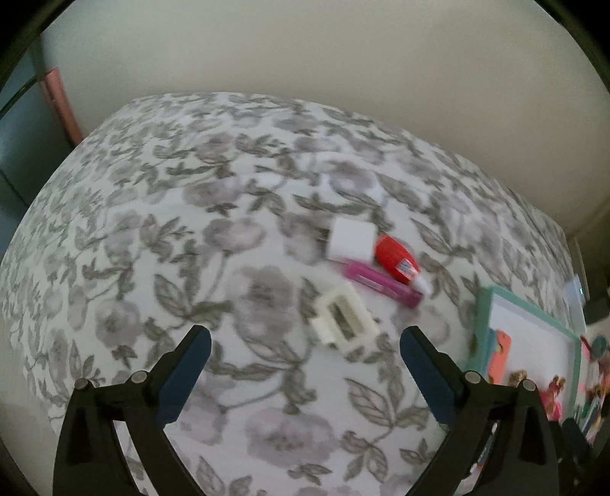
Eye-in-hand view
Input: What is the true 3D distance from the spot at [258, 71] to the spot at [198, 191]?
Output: The vector from the spot at [258, 71] to the spot at [198, 191] has a length of 34.6 cm.
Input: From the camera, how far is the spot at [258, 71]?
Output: In camera coordinates, the spot at [258, 71] has a depth of 37.1 cm.
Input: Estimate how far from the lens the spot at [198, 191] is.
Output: In camera coordinates, the spot at [198, 191] has a depth of 25.2 cm.
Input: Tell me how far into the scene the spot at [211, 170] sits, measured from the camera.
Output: From where the picture was taken, the spot at [211, 170] is about 28.4 cm away.
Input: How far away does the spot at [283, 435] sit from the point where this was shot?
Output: The estimated depth of the spot at [283, 435] from the camera is 15.7 cm.
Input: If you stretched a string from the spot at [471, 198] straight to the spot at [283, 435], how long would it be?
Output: Going straight from the spot at [471, 198] to the spot at [283, 435] covers 39.4 cm.
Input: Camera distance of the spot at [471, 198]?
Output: The scene depth at the spot at [471, 198] is 28.9 cm.
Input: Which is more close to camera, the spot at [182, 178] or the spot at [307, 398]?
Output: Between the spot at [182, 178] and the spot at [307, 398], the one that comes first in depth is the spot at [307, 398].
